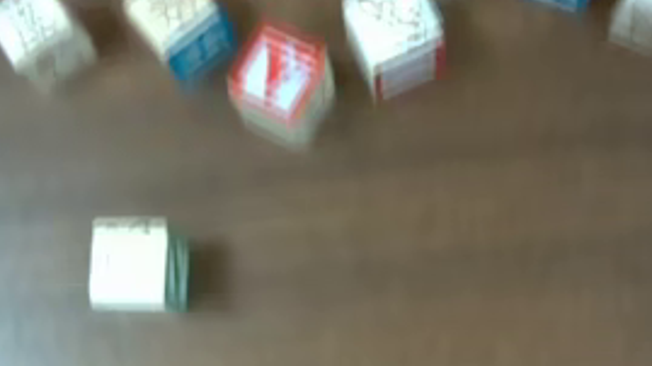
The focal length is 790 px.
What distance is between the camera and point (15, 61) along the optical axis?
32.6 cm

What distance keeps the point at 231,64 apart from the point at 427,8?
0.088 metres

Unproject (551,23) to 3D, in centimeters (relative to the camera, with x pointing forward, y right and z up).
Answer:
(33.2, 9.0, 6.3)

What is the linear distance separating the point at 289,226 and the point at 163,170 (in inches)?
2.39

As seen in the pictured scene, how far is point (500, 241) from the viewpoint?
30.9 centimetres

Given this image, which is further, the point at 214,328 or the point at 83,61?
the point at 83,61

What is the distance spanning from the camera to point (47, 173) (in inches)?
13.47

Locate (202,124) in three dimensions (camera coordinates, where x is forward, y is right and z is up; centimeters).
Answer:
(33.9, -5.3, 2.4)

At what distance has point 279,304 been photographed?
0.312 metres

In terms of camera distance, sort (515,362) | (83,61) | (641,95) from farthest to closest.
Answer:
1. (83,61)
2. (641,95)
3. (515,362)

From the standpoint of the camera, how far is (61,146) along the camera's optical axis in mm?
345

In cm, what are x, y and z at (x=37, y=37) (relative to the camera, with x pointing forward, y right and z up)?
(32.8, -12.0, 6.0)

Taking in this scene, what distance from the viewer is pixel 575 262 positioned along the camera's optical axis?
303mm

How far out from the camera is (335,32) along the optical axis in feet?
1.126

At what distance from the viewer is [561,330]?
11.68 inches

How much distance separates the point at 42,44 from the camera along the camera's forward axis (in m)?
0.327

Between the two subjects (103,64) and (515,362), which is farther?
(103,64)

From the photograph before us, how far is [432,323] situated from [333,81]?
10.9cm

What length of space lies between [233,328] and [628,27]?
0.192 m

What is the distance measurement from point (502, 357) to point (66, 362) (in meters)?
0.177

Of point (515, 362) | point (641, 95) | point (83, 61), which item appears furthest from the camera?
point (83, 61)

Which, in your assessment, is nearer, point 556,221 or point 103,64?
point 556,221

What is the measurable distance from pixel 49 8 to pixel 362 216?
6.12 inches
